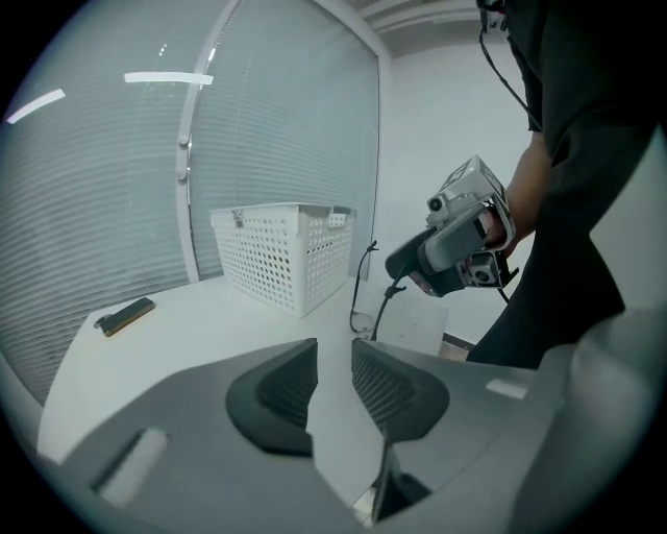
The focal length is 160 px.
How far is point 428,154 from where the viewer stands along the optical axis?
2.539 ft

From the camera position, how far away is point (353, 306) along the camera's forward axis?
35.8cm

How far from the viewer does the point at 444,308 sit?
34.5cm

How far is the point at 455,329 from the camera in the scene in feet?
3.323

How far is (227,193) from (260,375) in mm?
576

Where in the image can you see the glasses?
[354,306]

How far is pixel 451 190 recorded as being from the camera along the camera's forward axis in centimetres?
16.2

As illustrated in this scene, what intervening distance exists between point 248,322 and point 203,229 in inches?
14.35

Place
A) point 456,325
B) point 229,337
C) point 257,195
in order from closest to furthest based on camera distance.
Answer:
point 229,337
point 257,195
point 456,325

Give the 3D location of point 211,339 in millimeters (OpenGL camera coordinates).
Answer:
(-225, -136, -228)

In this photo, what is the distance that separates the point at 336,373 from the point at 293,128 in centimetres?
80.1

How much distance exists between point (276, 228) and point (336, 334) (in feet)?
0.699

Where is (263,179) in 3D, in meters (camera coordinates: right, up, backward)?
(-0.262, 0.316, -0.510)

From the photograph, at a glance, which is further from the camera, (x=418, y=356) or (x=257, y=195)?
(x=257, y=195)

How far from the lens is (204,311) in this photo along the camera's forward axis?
0.298 metres

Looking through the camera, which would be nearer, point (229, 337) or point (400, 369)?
point (400, 369)

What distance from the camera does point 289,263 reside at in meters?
0.264

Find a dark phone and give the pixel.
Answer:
(126,316)

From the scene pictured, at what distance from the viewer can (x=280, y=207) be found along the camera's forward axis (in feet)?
0.760
